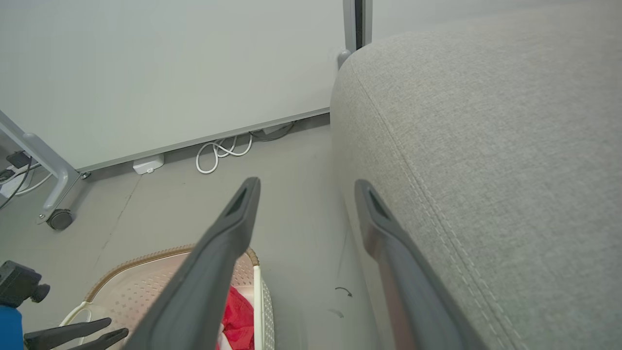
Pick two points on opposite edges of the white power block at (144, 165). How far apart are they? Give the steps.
Real size ≈ 9.9 cm
Edges: (133, 169), (163, 161)
Size in the image = √((163 − 133)² + (169 − 161)²) = 31 px
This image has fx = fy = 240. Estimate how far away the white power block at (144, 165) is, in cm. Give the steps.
Distance from the camera = focal length × real size / size in the image = 240 × 9.9 / 31 = 76.6 cm
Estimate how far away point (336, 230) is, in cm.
54.0
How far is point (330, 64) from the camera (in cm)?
66.1
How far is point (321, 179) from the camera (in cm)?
65.5
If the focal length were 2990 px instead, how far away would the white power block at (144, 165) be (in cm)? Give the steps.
Distance from the camera = focal length × real size / size in the image = 2990 × 9.9 / 31 = 954.9 cm
